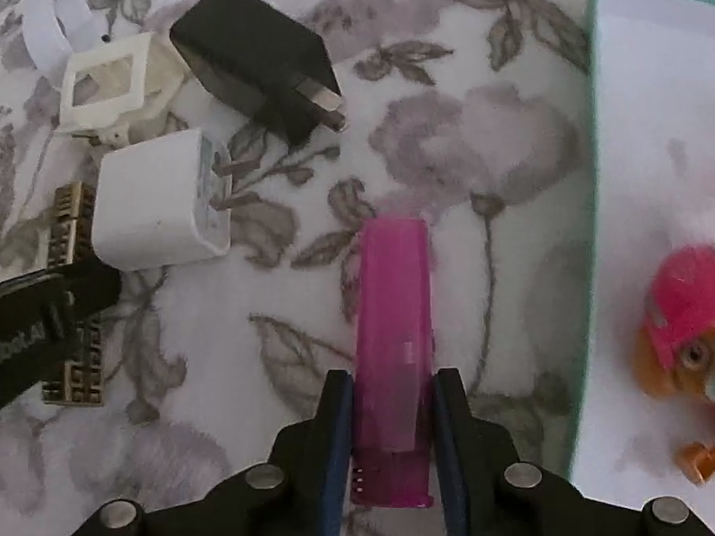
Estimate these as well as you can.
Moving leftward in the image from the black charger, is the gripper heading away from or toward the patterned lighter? Toward.
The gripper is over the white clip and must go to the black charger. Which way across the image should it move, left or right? Right.
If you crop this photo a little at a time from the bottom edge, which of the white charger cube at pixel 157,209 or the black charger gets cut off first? The white charger cube.
